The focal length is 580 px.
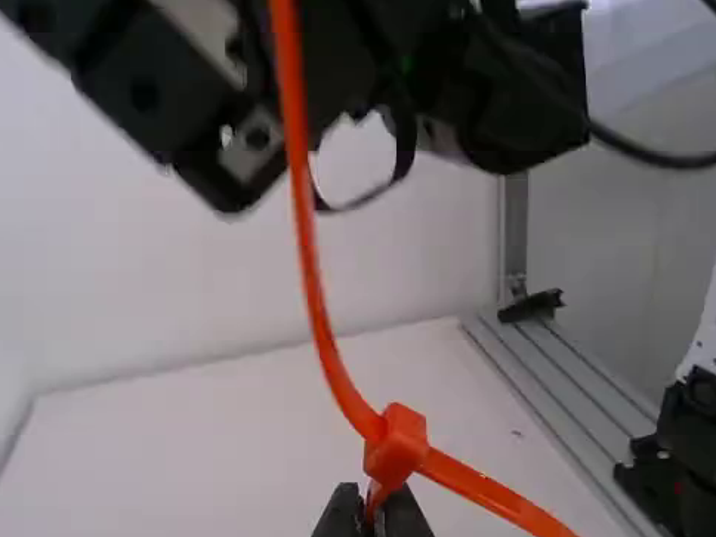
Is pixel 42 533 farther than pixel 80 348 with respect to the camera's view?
No

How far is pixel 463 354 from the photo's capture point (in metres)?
0.878

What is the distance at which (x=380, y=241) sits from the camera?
92.5cm

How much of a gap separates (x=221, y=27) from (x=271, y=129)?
0.025 metres

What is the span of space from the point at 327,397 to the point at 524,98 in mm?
645

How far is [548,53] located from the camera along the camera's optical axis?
232 millimetres

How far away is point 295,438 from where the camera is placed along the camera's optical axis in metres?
0.729

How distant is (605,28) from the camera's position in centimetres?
24.2

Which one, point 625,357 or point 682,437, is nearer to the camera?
point 682,437

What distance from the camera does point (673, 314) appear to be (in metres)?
1.127

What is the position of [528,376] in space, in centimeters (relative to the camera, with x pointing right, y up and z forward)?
(22.9, -14.5, 76.5)

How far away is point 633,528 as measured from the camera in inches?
20.97

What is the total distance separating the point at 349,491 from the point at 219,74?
0.315ft

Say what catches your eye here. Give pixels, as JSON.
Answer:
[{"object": "strap", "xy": [308, 234]}, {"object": "tie", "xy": [548, 534]}]

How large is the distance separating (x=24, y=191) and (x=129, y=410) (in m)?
0.331

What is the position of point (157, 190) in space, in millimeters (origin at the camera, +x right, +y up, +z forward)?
(-281, 109, 821)

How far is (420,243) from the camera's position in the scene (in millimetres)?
940

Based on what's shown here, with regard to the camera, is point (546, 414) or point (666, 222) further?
point (666, 222)
